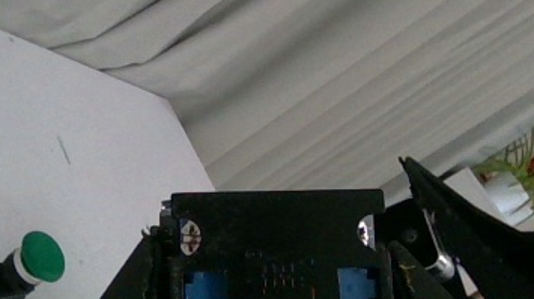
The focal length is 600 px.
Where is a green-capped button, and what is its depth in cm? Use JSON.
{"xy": [44, 257], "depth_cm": 41.3}
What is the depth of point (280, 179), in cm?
127.8
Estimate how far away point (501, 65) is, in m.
1.243
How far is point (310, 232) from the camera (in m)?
0.085
